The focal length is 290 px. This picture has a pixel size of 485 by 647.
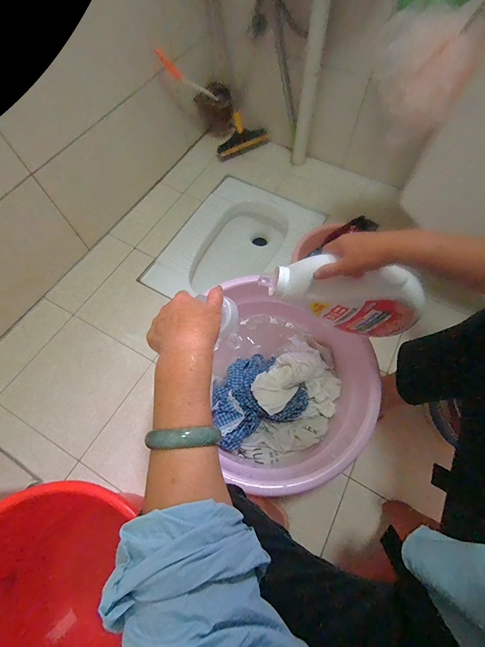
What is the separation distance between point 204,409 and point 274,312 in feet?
1.804

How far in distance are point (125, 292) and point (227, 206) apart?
46.7 cm

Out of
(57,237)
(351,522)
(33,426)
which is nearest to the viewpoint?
(351,522)

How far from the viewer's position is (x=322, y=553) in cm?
60.5

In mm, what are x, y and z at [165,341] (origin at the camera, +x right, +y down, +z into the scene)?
(-78, 18, 292)

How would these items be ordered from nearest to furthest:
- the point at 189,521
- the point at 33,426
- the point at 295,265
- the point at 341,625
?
1. the point at 189,521
2. the point at 341,625
3. the point at 295,265
4. the point at 33,426

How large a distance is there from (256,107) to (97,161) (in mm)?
566

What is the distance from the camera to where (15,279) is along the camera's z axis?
79.3cm

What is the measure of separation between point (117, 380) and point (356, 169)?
1.012 meters

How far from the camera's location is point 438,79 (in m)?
0.475

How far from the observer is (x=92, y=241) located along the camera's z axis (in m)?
0.909

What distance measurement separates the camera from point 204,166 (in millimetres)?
1068

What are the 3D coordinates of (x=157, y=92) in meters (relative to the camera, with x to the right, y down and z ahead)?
(-0.268, -0.724, 0.910)

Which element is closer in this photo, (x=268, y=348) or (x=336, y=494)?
(x=336, y=494)

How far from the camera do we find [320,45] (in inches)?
31.59

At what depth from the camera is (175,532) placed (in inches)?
7.97

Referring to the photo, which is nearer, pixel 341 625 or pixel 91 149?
pixel 341 625

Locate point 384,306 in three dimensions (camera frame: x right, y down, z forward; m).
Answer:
(0.236, -0.028, 0.480)

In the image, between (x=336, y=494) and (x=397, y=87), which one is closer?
(x=397, y=87)

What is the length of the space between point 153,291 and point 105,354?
23.2 cm

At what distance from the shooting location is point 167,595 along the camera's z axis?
0.184 metres

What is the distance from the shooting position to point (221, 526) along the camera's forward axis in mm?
211

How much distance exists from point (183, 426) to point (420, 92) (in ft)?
2.168
